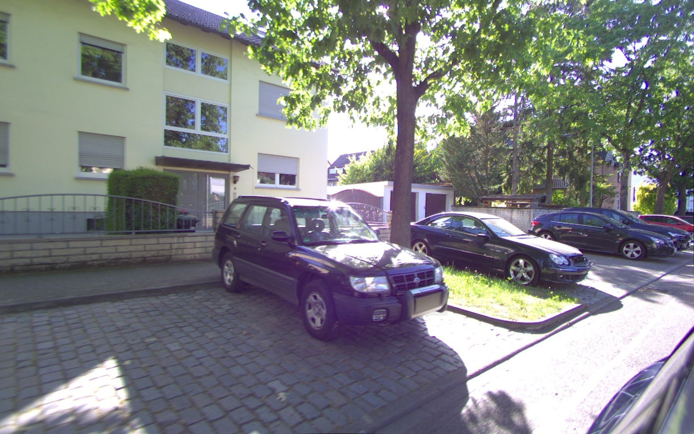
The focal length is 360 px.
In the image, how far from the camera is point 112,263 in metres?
7.09

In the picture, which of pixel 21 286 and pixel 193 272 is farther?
pixel 193 272

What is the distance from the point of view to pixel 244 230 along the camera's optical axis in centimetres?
586

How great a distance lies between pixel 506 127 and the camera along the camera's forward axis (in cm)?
2386

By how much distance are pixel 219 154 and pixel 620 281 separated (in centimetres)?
1258

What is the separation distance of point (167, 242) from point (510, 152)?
63.6 ft

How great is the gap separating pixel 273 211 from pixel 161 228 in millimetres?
3875

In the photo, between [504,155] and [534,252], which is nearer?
[534,252]

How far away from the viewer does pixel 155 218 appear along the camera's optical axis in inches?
307

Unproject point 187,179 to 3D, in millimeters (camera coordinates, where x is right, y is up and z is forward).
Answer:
(-5493, 1148, 12714)

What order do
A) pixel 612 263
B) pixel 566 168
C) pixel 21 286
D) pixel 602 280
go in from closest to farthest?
1. pixel 21 286
2. pixel 602 280
3. pixel 612 263
4. pixel 566 168

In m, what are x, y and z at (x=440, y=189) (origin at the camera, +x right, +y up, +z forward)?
(6.04, 1.37, 22.20)

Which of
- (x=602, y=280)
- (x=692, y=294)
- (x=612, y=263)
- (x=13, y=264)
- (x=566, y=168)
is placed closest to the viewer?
(x=13, y=264)

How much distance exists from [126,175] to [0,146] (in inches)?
204

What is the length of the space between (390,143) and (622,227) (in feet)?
67.9

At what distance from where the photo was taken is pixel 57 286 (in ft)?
17.7

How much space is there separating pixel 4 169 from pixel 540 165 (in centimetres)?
2497

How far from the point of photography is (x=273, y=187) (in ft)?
48.3

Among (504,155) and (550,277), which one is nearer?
(550,277)

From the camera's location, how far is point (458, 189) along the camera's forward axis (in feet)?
74.8

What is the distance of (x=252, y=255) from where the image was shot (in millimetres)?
5253

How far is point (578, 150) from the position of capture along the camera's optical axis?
25556 mm

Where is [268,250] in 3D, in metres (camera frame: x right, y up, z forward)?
(-1.03, -0.50, 4.98)
